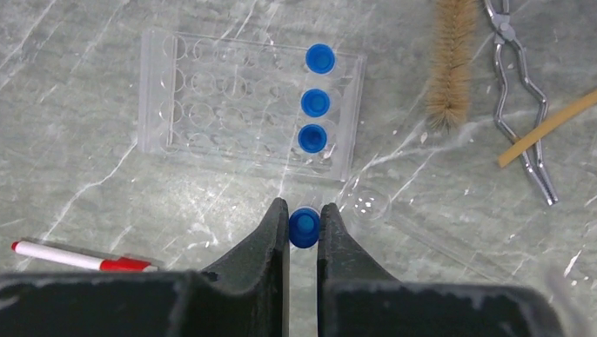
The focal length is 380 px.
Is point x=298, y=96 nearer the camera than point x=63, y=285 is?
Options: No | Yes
No
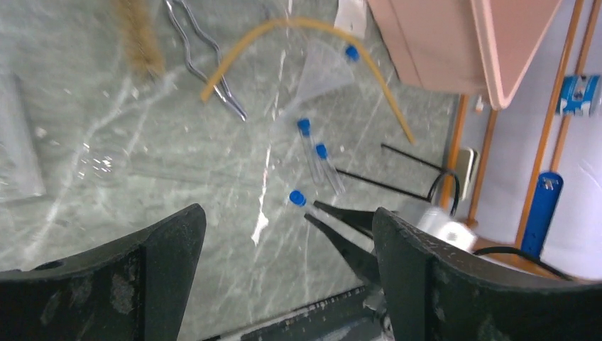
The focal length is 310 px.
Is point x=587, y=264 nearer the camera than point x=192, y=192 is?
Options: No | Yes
No
